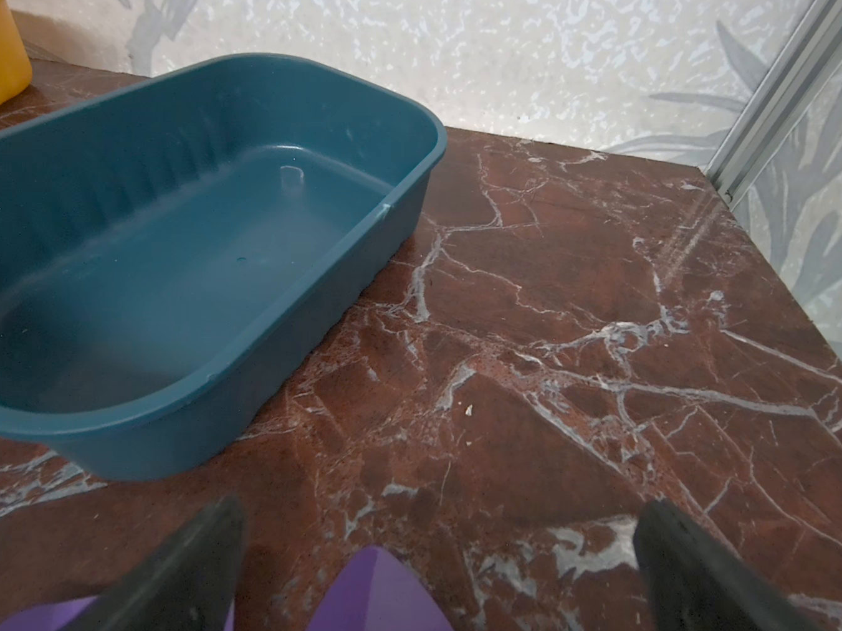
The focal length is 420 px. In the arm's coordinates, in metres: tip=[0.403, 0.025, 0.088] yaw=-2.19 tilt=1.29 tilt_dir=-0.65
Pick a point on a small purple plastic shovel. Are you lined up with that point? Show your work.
Small purple plastic shovel: at (376, 602)
Where the gripper would land if lowered vertically: (413, 601)
Gap right in the picture ≈ -0.012 m
Gap up in the picture ≈ -0.001 m
Picture right, in the arm's axes = (cos(yaw), sin(yaw)) = (cos(-2.19), sin(-2.19)) = (-0.580, -0.814)
Picture up, in the arm's axes = (-sin(yaw), cos(yaw)) = (0.814, -0.580)
Move = gap right × picture right + gap up × picture up = -0.012 × (-0.580, -0.814) + (-0.001) × (0.814, -0.580) = (0.006, 0.010) m
Target = tip + move = (0.403, 0.025) + (0.006, 0.010) = (0.409, 0.035) m
Distance to move = √(0.006² + 0.010²) = 0.012 m
Lined up (within 0.02 m)? 0.012 < 0.02, so yes
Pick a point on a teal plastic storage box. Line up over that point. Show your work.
Teal plastic storage box: at (214, 428)
Where the gripper would land if lowered vertically: (413, 601)
Gap right in the picture ≈ -0.076 m
Gap up in the picture ≈ 0.041 m
Picture right, in the arm's axes = (cos(yaw), sin(yaw)) = (cos(-2.19), sin(-2.19)) = (-0.580, -0.814)
Picture up, in the arm's axes = (-sin(yaw), cos(yaw)) = (0.814, -0.580)
Move = gap right × picture right + gap up × picture up = -0.076 × (-0.580, -0.814) + 0.041 × (0.814, -0.580) = (0.077, 0.038) m
Target = tip + move = (0.403, 0.025) + (0.077, 0.038) = (0.480, 0.063) m
Distance to move = √(0.077² + 0.038²) = 0.086 m
Lined up before the move (within 0.02 m)? 0.086 ≥ 0.02, so no
